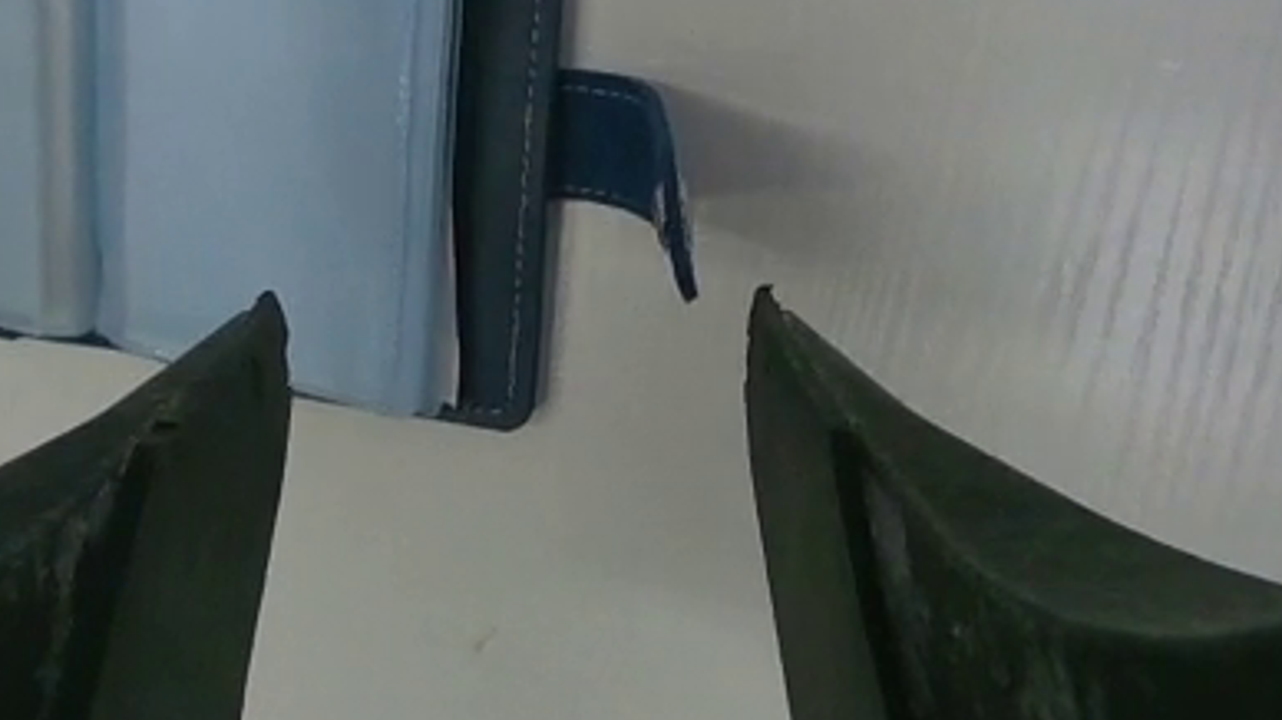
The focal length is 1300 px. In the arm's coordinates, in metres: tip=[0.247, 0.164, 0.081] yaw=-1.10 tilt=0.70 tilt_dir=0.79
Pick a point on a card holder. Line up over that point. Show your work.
Card holder: at (113, 57)
Where the gripper would land: (633, 210)
Gap right in the picture: about -0.089 m
Gap up in the picture: about 0.024 m
Picture right, in the arm's axes = (cos(yaw), sin(yaw)) = (cos(-1.10), sin(-1.10)) = (0.454, -0.891)
Picture up, in the arm's axes = (-sin(yaw), cos(yaw)) = (0.891, 0.454)
Move = gap right * picture right + gap up * picture up = -0.089 * (0.454, -0.891) + 0.024 * (0.891, 0.454) = (-0.019, 0.090) m
New position = tip + move = (0.247, 0.164) + (-0.019, 0.090) = (0.228, 0.254) m
Distance to move = sqrt((-0.019)^2 + 0.090^2) = 0.092 m
Lined up to begin with (within 0.02 m)? 0.092 >= 0.02, so no
